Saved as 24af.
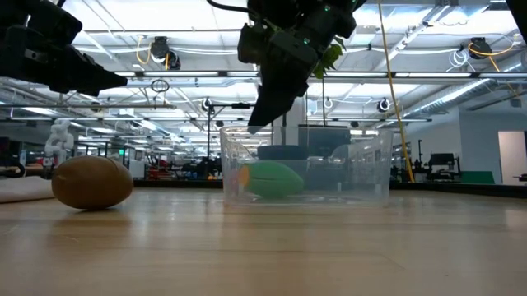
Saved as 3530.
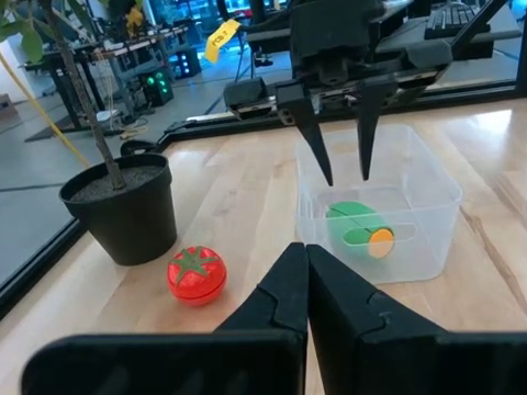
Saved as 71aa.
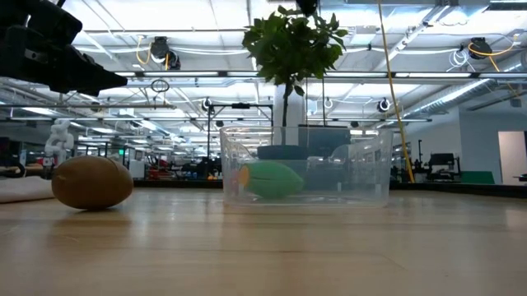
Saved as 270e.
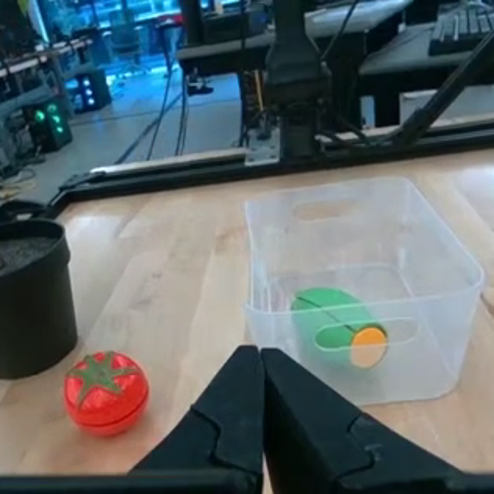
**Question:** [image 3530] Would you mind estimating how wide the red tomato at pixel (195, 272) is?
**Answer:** about 2.1 inches

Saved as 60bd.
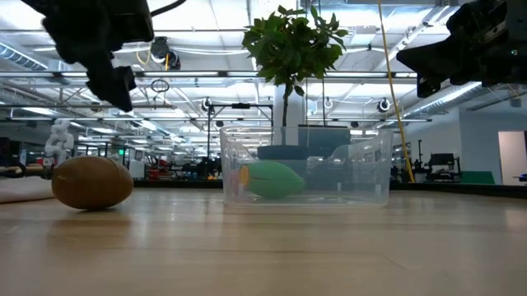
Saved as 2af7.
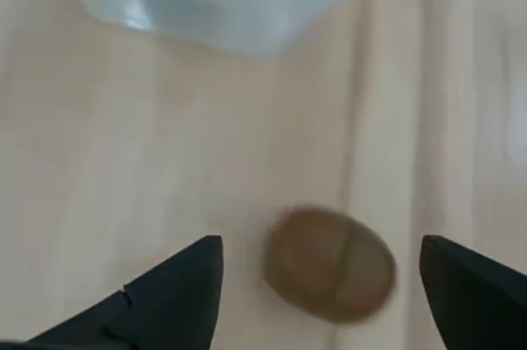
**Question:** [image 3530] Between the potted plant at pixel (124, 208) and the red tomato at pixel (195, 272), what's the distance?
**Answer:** about 4.2 inches

